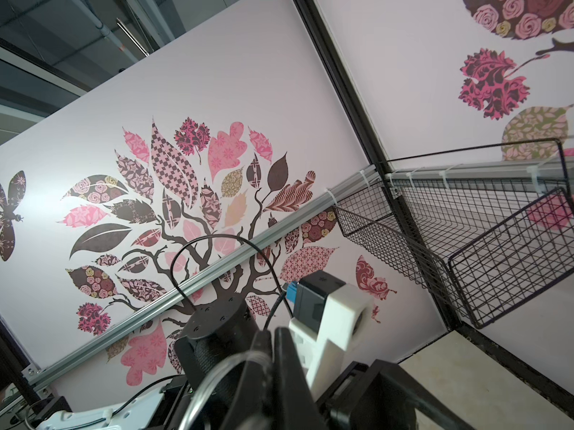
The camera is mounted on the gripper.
(1) Next, the distance between point column 133, row 313 and point column 379, row 404. Give it in mm. Tell me briefly.
Solution: Around 643mm, point to point.
(2) In terms of depth, which comes first from the camera: point column 292, row 50 or point column 379, row 404? Tell me briefly.
Solution: Point column 379, row 404 is nearer.
(3) Now determine: point column 350, row 15 or point column 260, row 336, which is farther from the camera? Tell me briefly.
Solution: The more distant is point column 350, row 15.
(4) Give the depth of point column 116, row 371 relative to the camera. Give it in mm. Tell me briefly.
Solution: The depth is 632mm.
